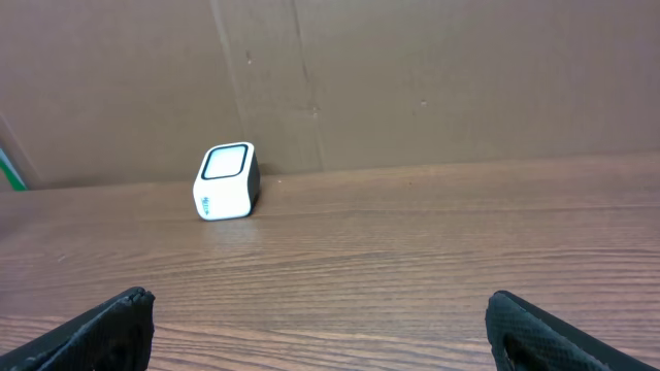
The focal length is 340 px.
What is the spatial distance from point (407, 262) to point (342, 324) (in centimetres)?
11.0

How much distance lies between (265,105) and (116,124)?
1.167 ft

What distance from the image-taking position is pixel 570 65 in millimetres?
499

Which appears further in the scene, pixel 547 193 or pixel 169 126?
pixel 169 126

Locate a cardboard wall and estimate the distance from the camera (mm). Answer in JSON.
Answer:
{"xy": [413, 72], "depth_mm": 549}

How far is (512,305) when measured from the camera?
0.08m

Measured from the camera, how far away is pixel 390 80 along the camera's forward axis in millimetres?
562

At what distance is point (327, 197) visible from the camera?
55.7cm

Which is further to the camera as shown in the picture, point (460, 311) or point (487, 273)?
point (487, 273)

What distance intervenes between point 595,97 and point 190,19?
2.219 ft

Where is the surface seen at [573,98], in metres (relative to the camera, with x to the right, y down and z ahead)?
(0.386, -0.134, 0.518)

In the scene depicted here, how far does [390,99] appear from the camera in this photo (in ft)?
1.89

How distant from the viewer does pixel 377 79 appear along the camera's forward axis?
56.5 cm

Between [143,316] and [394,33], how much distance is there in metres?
0.54

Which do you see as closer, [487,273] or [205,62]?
[487,273]

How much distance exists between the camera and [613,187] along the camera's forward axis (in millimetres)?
456

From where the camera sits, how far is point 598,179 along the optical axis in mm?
477

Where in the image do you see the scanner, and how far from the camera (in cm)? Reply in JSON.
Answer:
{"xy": [225, 182], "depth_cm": 52.2}

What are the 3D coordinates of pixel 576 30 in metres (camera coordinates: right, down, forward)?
(0.361, -0.222, 0.478)
